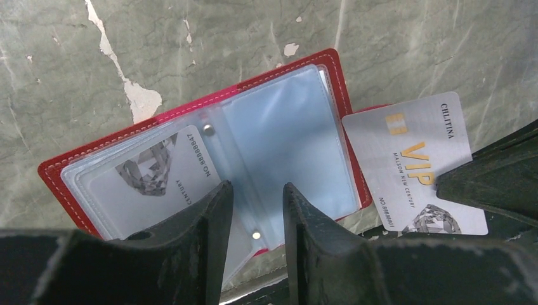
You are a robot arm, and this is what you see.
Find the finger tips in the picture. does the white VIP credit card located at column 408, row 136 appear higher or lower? higher
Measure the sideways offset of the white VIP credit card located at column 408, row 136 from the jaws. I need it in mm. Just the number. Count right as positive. 75
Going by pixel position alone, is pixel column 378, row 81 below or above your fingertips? above
